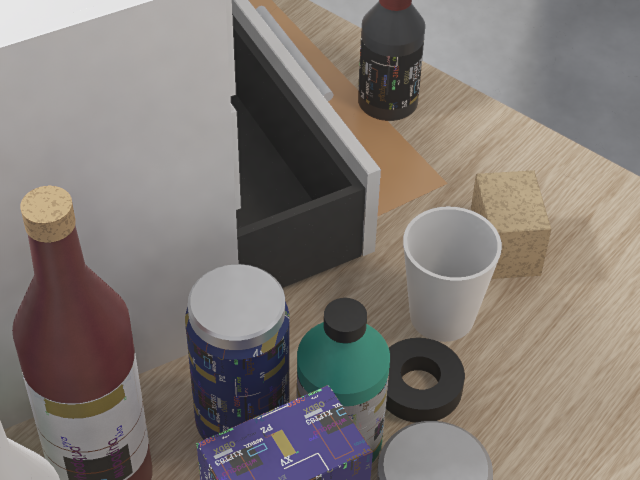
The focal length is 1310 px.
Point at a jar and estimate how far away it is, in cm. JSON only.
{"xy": [237, 347], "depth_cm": 90.1}
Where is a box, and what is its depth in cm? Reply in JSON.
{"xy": [514, 220], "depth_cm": 108.9}
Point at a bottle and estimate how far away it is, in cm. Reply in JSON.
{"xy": [77, 354], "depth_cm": 82.5}
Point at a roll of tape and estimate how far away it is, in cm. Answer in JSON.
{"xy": [429, 362], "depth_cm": 105.0}
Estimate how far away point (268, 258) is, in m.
1.064
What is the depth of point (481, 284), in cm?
102.2
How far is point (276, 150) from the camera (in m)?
1.206
